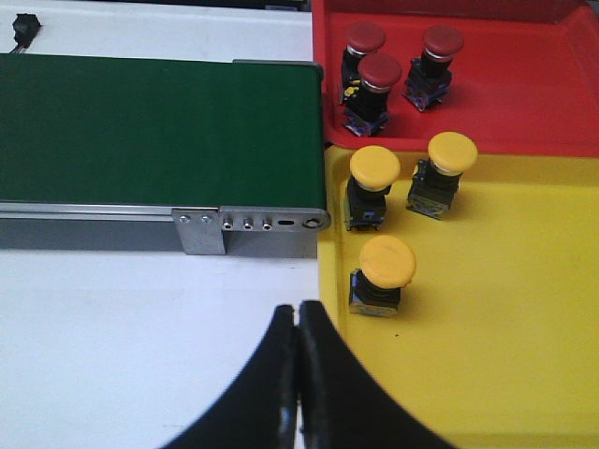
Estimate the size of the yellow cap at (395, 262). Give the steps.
Physical span ≈ 3.6 cm
Edges: (359, 262), (415, 262)
Apparent span = 415 - 359 = 56 px
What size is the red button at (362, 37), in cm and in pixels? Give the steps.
Physical span ≈ 3.4 cm
Edges: (346, 37), (385, 37)
Apparent span = 385 - 346 = 39 px
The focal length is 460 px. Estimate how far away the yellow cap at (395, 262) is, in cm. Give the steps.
Depth = focal length · physical span / apparent span = 460 · 3.6 / 56 = 29.6 cm
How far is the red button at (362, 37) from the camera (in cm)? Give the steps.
Depth = focal length · physical span / apparent span = 460 · 3.4 / 39 = 40.1 cm
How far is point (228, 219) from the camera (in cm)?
33.1
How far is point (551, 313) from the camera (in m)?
0.366
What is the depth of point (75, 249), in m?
0.380
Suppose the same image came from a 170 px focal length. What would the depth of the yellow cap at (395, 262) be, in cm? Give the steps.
Depth = focal length · physical span / apparent span = 170 · 3.6 / 56 = 10.9 cm
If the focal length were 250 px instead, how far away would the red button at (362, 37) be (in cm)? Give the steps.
Depth = focal length · physical span / apparent span = 250 · 3.4 / 39 = 21.8 cm
